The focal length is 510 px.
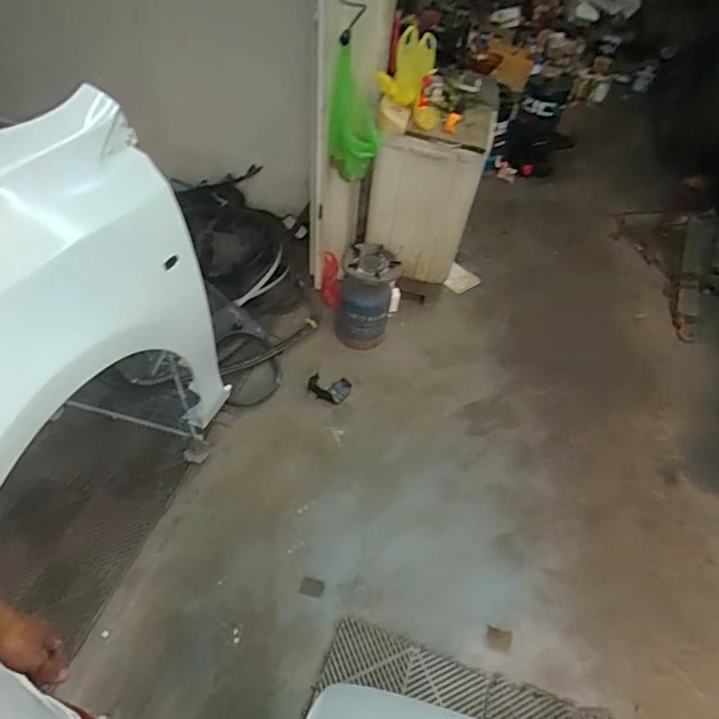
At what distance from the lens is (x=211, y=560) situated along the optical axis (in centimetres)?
143.5

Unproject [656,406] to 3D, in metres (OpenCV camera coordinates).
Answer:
(1.163, 0.184, 1.979)

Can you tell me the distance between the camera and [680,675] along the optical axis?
4.356ft

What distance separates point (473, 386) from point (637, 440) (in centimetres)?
63.0

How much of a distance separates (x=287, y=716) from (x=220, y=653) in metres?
0.224

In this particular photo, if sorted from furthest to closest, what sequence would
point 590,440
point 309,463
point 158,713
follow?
point 590,440 > point 309,463 > point 158,713

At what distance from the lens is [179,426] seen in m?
1.575

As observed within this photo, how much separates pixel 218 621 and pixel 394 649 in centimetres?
46.9

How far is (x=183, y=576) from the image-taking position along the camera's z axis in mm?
1399

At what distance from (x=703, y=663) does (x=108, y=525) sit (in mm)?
1685

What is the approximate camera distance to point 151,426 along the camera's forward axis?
63.15 inches

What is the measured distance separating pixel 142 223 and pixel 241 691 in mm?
1118

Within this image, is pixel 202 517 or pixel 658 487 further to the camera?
pixel 658 487

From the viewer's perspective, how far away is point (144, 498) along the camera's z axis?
1.525m

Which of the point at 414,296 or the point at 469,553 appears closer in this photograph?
the point at 469,553

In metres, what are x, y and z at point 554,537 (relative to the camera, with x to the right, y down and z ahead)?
(0.604, 0.554, 1.570)

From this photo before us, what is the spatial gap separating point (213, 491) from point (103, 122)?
3.439 ft

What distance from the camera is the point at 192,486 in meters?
1.563

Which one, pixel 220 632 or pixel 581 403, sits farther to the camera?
pixel 581 403

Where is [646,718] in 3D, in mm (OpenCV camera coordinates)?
(708, 886, 1248)

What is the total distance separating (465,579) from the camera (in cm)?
144.9

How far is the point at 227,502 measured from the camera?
1.541 meters

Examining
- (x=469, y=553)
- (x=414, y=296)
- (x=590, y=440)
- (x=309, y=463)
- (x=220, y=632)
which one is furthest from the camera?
(x=414, y=296)
